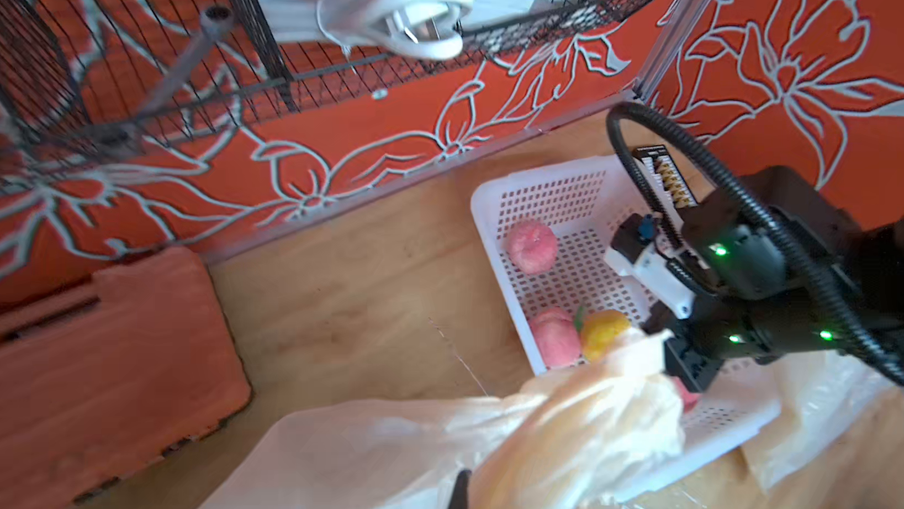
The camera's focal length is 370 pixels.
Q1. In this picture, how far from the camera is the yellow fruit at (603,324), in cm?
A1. 44.9 centimetres

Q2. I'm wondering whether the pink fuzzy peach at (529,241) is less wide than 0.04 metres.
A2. Nope

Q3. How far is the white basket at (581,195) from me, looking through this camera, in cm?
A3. 53.3 centimetres

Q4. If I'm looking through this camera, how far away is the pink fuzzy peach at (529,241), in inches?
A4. 19.1 inches

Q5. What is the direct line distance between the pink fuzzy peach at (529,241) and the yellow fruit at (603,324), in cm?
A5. 13.3 centimetres

